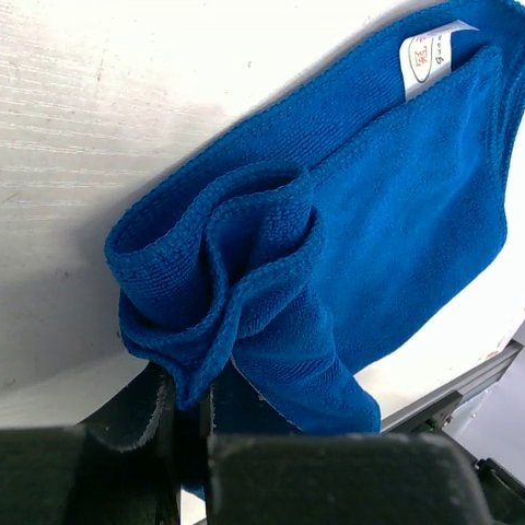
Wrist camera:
Are my finger tips less than 90 mm off from the royal blue towel at (x=304, y=245)? (yes/no) Answer: yes
Measured only along the gripper's pointing direction, how far away from the fingertips is the small white tag at (x=426, y=54)? [millimetres] Answer: About 76 mm along the axis.
